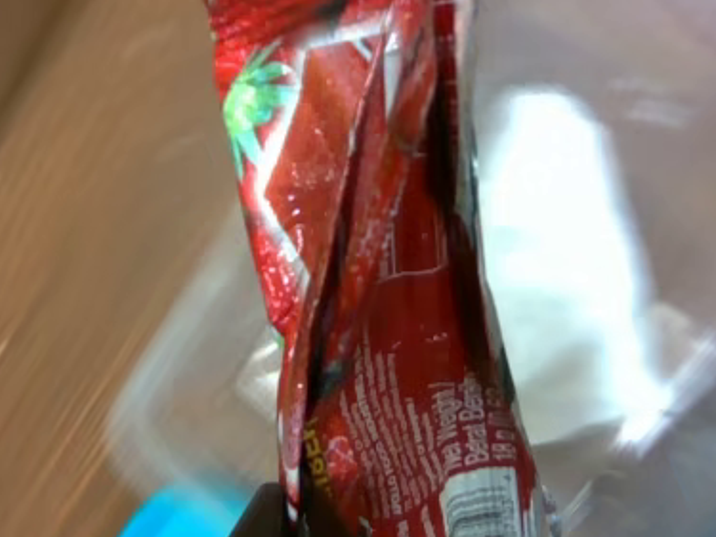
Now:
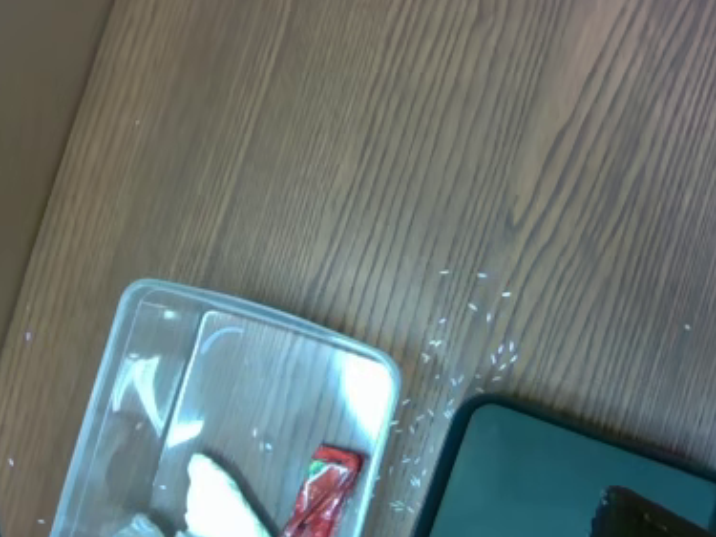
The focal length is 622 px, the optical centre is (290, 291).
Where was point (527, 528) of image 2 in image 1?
out of view
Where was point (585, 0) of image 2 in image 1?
out of view
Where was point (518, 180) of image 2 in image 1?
out of view
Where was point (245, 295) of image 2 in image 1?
out of view
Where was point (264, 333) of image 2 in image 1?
out of view
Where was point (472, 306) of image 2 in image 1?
out of view
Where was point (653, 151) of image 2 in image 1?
out of view
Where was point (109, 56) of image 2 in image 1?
out of view
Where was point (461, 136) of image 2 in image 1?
out of view
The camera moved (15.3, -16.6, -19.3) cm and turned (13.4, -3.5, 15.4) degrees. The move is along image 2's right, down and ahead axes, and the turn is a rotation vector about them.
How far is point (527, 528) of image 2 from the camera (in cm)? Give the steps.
In image 1: out of view, so can't triangulate
Depth ≈ 39.5 cm
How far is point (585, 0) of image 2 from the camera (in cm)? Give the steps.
In image 1: out of view, so can't triangulate
Depth ≈ 41.6 cm
